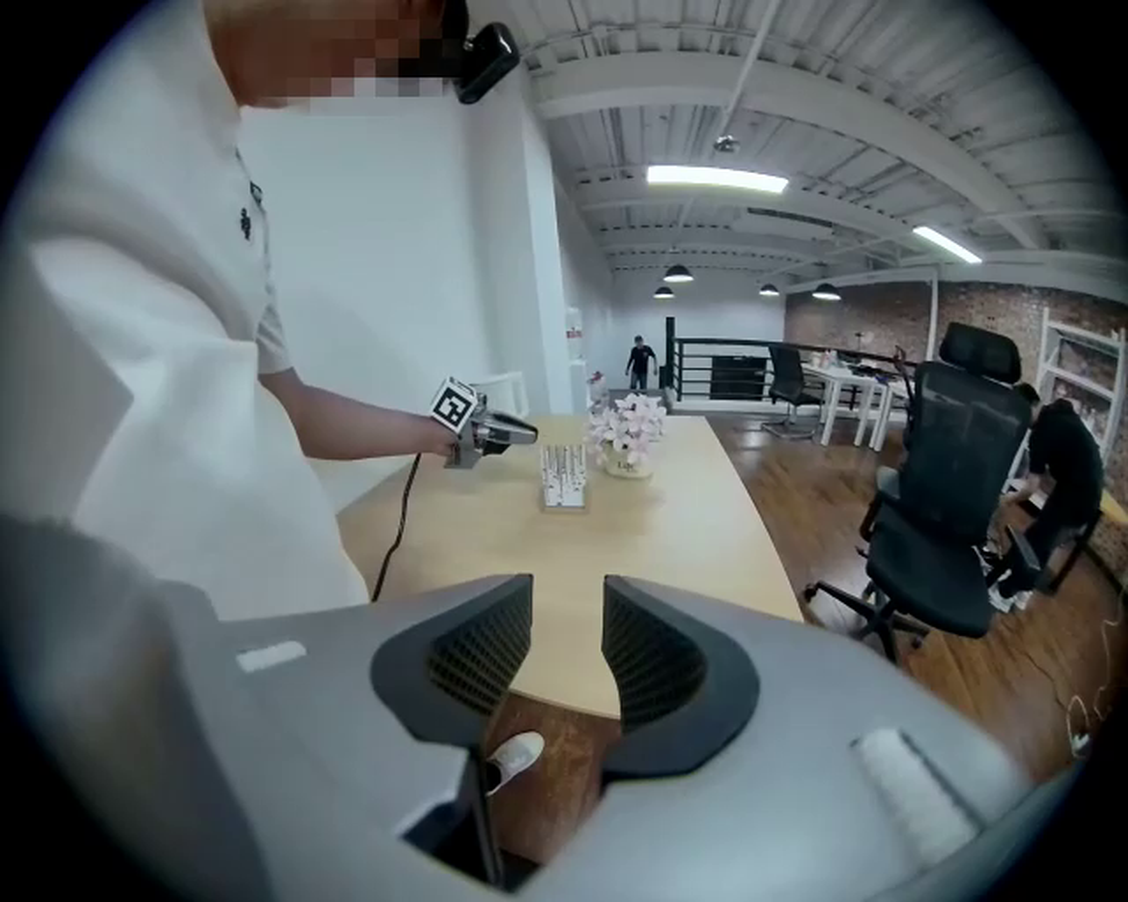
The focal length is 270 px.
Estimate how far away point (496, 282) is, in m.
1.212
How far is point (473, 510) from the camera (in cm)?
56.6
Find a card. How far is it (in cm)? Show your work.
Pixel: (564, 473)
Opposite edges: (563, 444), (563, 510)
Size in the image = 510 - 444 = 66 px
Actual size ≈ 13.5 cm
Distance = focal length · actual size / size in the image = 270 · 13.5 / 66 = 55.2 cm
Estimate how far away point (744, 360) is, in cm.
358.8
